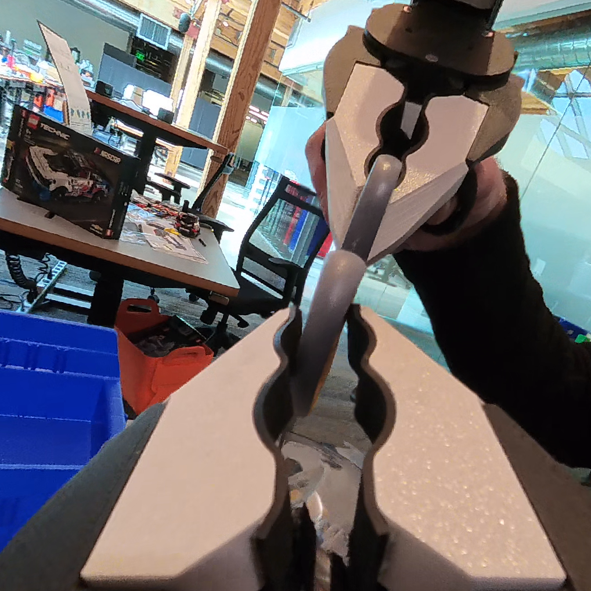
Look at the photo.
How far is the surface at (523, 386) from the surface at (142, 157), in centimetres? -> About 253 centimetres.
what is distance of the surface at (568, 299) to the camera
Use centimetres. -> Its depth is about 214 centimetres.
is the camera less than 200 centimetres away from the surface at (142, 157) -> Nope
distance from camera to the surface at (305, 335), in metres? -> 0.12 metres from the camera.
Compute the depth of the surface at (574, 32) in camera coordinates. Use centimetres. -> Close to 341 centimetres.
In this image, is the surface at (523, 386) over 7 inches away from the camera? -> Yep
